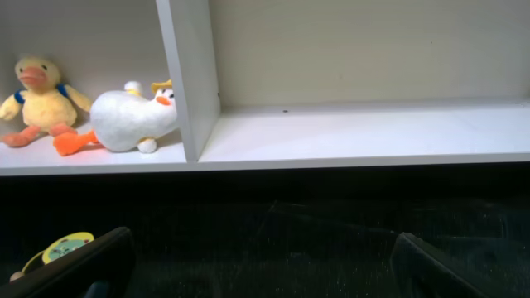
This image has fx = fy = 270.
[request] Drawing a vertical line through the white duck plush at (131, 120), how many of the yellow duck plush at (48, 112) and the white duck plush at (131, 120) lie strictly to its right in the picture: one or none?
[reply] none
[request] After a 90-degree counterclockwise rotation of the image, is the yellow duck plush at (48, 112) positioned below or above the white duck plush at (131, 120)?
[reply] below
